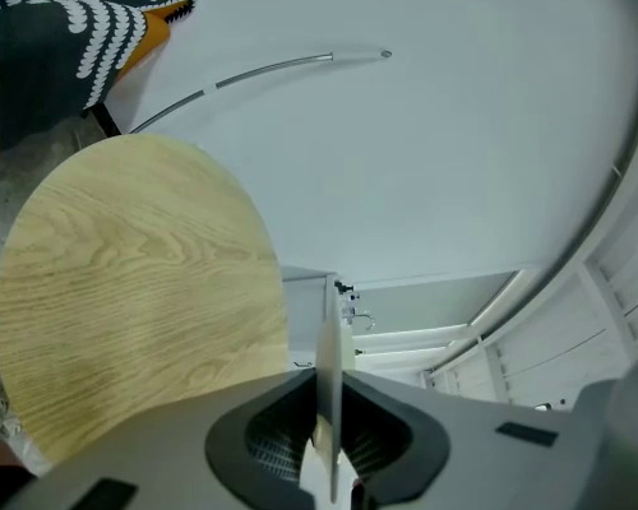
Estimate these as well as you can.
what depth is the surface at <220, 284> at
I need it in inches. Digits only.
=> 12
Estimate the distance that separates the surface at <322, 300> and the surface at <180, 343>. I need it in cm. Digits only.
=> 89
